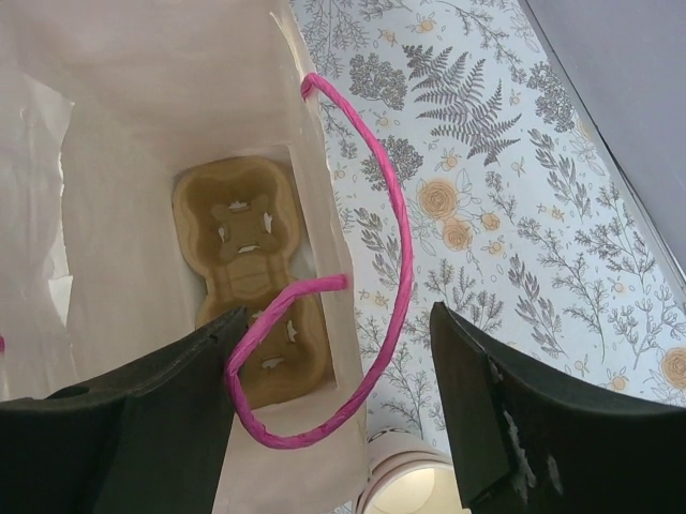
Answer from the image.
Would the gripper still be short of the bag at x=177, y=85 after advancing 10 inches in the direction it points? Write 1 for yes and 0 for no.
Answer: 0
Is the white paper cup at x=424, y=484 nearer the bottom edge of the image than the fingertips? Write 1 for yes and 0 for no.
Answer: 1
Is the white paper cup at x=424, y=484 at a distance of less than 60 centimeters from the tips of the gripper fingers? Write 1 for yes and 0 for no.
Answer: 1
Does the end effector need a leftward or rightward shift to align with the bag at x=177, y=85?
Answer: left
